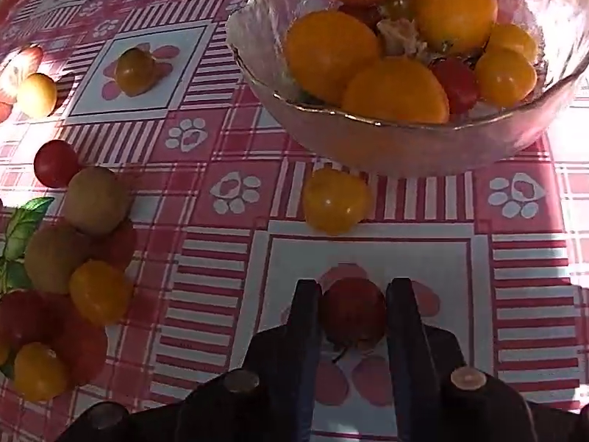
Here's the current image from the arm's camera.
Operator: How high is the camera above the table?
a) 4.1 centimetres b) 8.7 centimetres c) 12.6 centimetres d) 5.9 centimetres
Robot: c
